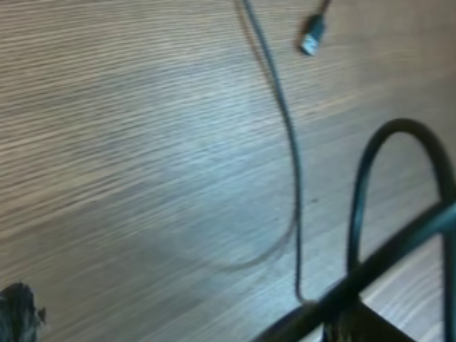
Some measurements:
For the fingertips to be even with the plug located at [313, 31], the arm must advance 27 cm.
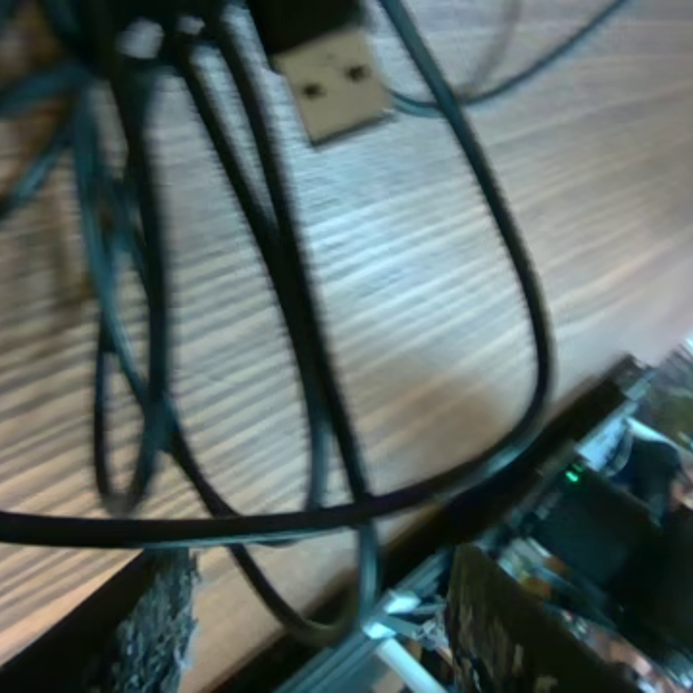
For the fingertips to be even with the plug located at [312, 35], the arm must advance 2 cm.
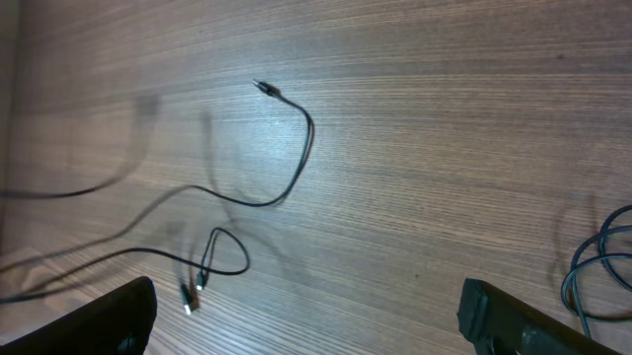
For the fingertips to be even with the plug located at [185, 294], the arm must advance 26 cm.
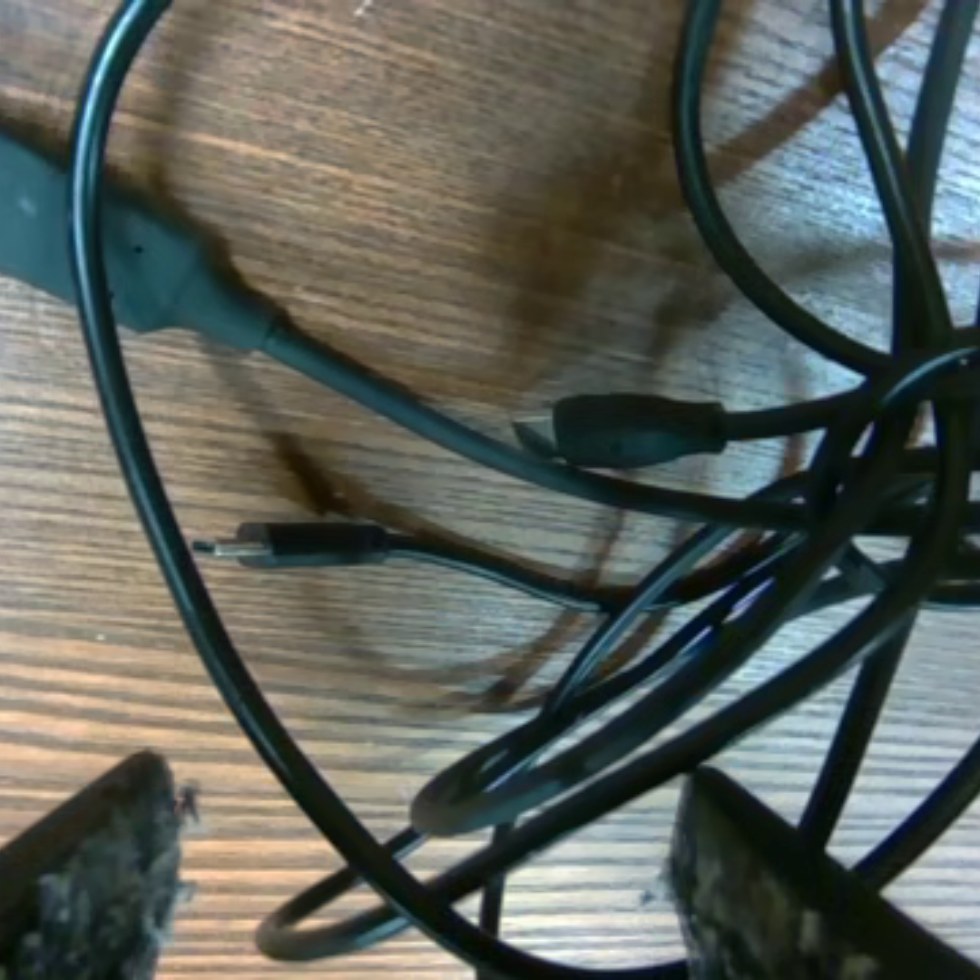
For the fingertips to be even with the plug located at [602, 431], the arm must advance 5 cm.
